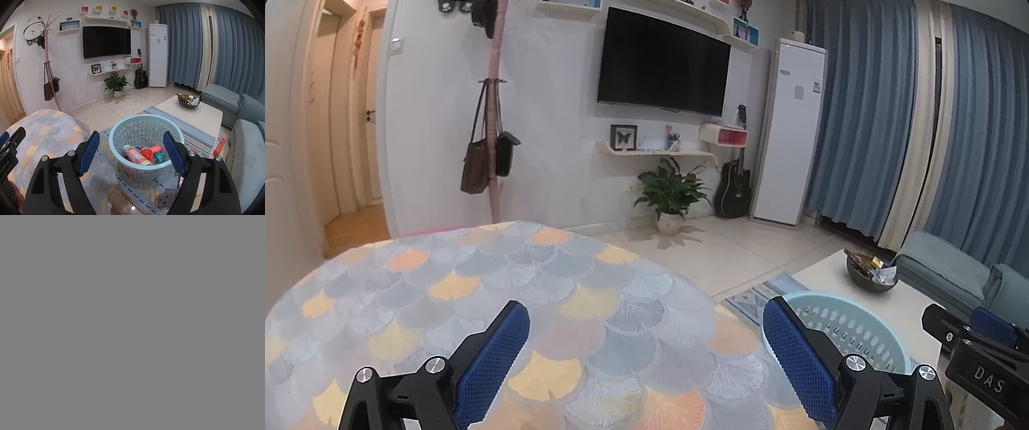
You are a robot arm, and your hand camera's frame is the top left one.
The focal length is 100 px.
(1) What's the camera's distance to the surface at <114, 145>?
[A] 1.5ft
[B] 1.0ft
Solution: B
(2) What's the depth of the basket at pixel <116, 132> in this frame?
[A] 0.8ft
[B] 1.2ft
[C] 2.0ft
[D] 0.5ft
Solution: B
(3) What distance is there between the surface at <83, 84> and the basket at pixel <116, 132>?
[A] 5.3ft
[B] 2.6ft
Solution: A
(4) The surface at <118, 25> to the surface at <111, 112>, how far?
[A] 3.8ft
[B] 5.8ft
Solution: B
(5) Tell me whether the surface at <102, 137> is closer to the camera than the surface at <122, 110>.
[A] No
[B] Yes
Solution: B
(6) I want to know how far the surface at <118, 25> is from the camera.
[A] 9.2ft
[B] 5.2ft
Solution: B
(7) is the camera less than 8.2ft away from the surface at <77, 60>
[A] No
[B] Yes
Solution: B
(8) How far away does the surface at <111, 112> sit from the point where this was shot?
[A] 3.4ft
[B] 2.1ft
[C] 8.7ft
[D] 5.4ft
Solution: D
